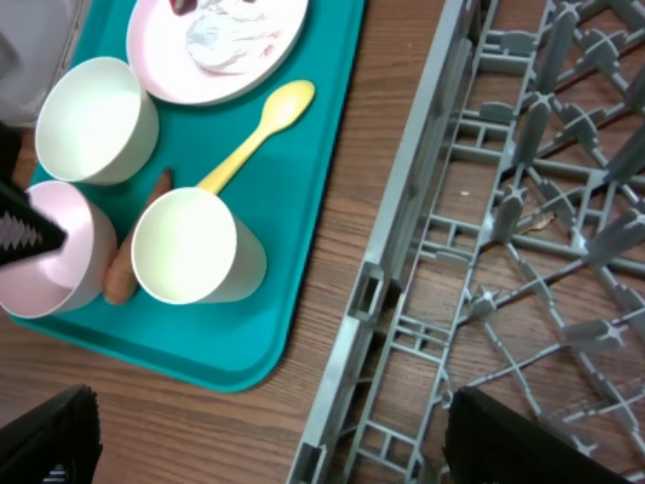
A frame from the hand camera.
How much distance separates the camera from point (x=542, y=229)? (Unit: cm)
approx. 31.3 cm
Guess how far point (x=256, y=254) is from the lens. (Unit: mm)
approx. 327 mm
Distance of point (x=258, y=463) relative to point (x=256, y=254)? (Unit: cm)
approx. 15.1 cm
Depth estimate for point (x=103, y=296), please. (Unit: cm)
approx. 37.0 cm
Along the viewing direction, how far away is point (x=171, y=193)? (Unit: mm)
approx. 297 mm
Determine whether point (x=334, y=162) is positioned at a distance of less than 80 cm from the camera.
yes
